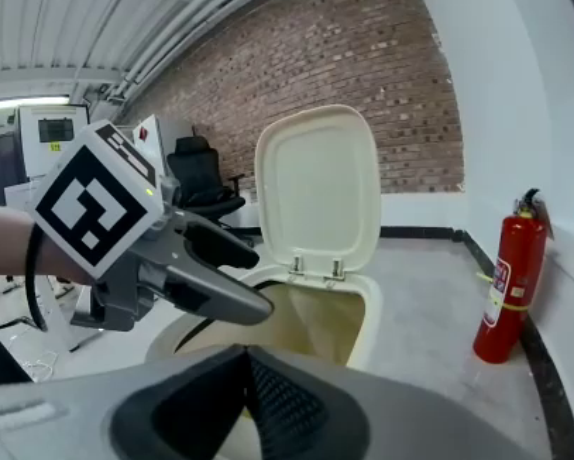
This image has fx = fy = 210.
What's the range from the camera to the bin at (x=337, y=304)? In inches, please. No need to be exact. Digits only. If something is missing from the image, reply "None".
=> 12
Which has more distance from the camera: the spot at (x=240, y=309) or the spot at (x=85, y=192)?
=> spot at (x=240, y=309)
